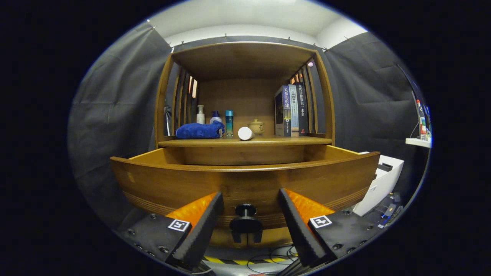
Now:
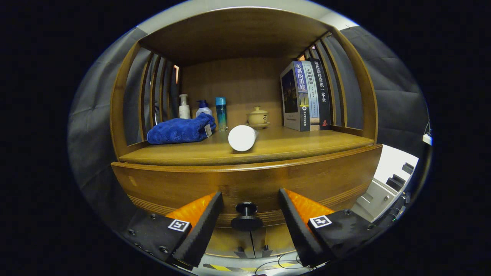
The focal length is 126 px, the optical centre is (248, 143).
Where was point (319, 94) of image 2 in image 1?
[299, 110]
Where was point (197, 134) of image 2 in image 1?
[215, 133]
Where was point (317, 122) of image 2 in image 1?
[297, 130]
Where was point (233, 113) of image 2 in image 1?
[238, 122]
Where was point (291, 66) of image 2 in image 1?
[281, 89]
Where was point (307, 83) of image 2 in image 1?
[290, 102]
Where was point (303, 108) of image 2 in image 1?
[287, 120]
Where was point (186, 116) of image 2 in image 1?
[202, 122]
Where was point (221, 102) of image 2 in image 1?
[230, 114]
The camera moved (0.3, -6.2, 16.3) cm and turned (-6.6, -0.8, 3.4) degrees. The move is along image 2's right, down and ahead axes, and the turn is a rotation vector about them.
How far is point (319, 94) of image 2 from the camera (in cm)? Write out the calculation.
Match in image 1: (299, 110)
Lens distortion: too large to triangulate
Estimated depth ≈ 30.8 cm
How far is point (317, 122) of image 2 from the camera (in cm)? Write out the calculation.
Match in image 1: (297, 130)
Lens distortion: too large to triangulate
Estimated depth ≈ 33.2 cm
